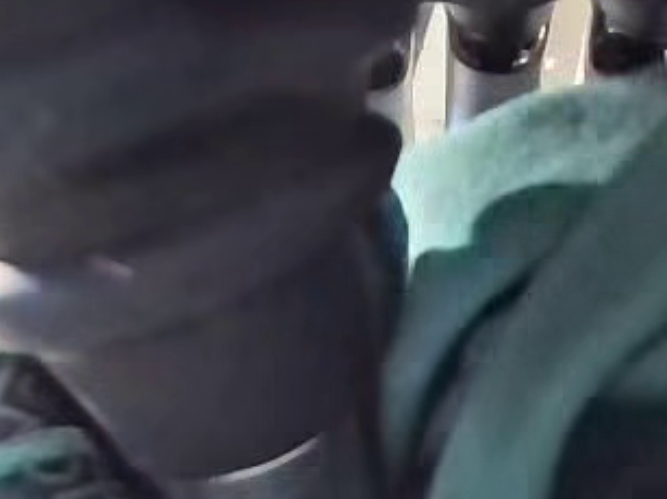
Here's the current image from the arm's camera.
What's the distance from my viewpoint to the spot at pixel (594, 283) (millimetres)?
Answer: Its depth is about 64 millimetres.
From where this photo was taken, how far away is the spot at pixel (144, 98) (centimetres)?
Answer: Approximately 5.2 centimetres.
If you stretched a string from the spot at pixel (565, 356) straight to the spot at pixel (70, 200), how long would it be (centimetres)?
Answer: approx 4.6 centimetres
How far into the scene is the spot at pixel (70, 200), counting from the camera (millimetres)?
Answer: Somewhere near 53 millimetres.
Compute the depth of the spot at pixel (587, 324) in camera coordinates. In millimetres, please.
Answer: I'd say 63 millimetres.
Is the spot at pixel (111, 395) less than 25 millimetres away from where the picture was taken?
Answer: No
